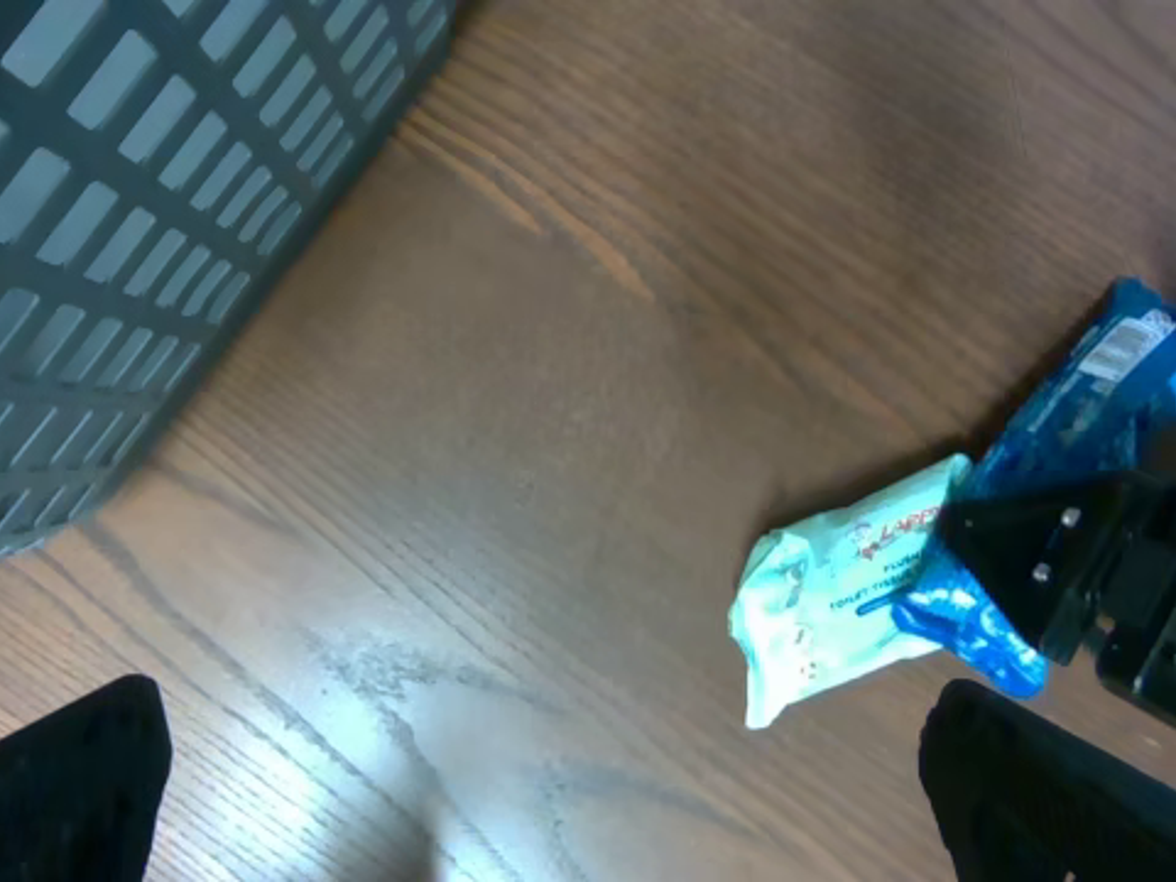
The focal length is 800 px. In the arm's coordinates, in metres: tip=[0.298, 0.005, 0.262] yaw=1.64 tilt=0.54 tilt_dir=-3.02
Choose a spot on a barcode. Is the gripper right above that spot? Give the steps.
Barcode: pixel (1130, 341)
Where the gripper would land: (553, 567)
Offset right in the picture: about 0.239 m
Offset up in the picture: about 0.099 m
Picture right, in the arm's axes = (cos(yaw), sin(yaw)) = (cos(1.64), sin(1.64)) = (-0.069, 0.998)
Picture up, in the arm's axes = (-sin(yaw), cos(yaw)) = (-0.998, -0.069)
Move = offset right * picture right + offset up * picture up = 0.239 * (-0.069, 0.998) + 0.099 * (-0.998, -0.069) = (-0.115, 0.232) m
New position = tip + move = (0.298, 0.005) + (-0.115, 0.232) = (0.183, 0.237) m
Length of the move = sqrt((-0.115)^2 + 0.232^2) = 0.259 m
Lined up (within 0.02 m)? 0.259 >= 0.02, so no
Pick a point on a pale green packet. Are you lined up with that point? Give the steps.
Pale green packet: pixel (814, 628)
Where the gripper would land: (553, 567)
Offset right in the picture: about 0.108 m
Offset up in the picture: about -0.022 m
Picture right, in the arm's axes = (cos(yaw), sin(yaw)) = (cos(1.64), sin(1.64)) = (-0.069, 0.998)
Picture up, in the arm's axes = (-sin(yaw), cos(yaw)) = (-0.998, -0.069)
Move = offset right * picture right + offset up * picture up = 0.108 * (-0.069, 0.998) + (-0.022) * (-0.998, -0.069) = (0.015, 0.109) m
New position = tip + move = (0.298, 0.005) + (0.015, 0.109) = (0.313, 0.114) m
Length of the move = sqrt(0.015^2 + 0.109^2) = 0.110 m
Lined up (within 0.02 m)? 0.110 >= 0.02, so no
